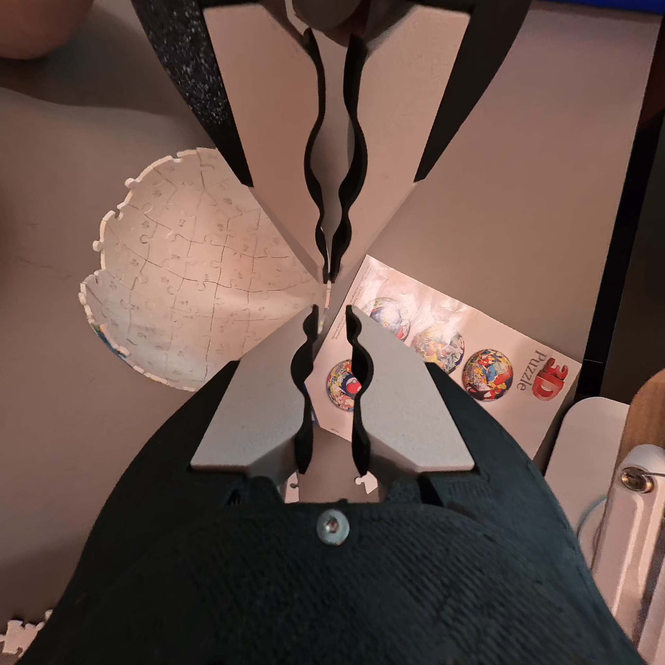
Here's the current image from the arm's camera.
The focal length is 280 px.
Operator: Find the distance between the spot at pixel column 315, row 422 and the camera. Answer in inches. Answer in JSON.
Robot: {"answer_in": 9.4}
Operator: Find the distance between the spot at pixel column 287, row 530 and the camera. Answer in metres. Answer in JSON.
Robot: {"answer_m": 0.049}
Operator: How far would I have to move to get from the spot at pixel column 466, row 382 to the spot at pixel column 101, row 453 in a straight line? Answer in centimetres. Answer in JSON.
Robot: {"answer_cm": 31.7}
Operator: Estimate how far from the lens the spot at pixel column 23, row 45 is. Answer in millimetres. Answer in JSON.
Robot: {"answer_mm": 191}
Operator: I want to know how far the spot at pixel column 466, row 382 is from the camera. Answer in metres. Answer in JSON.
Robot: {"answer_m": 0.242}
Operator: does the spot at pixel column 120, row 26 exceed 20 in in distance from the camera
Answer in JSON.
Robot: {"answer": false}
